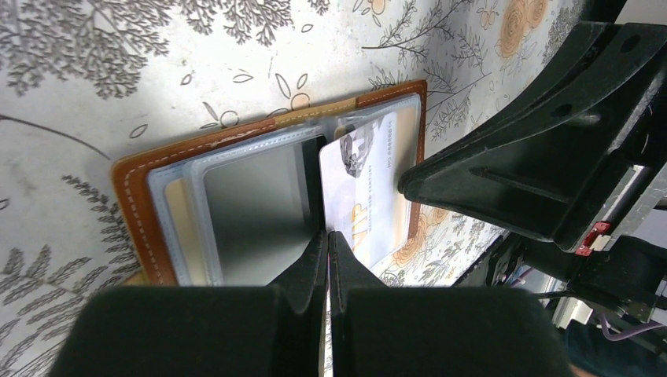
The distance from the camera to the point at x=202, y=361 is 29 mm.
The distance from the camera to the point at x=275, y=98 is 129 mm.
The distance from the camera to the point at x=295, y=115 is 135 mm.
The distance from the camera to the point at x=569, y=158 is 162 mm.
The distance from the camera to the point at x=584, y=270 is 392 mm.
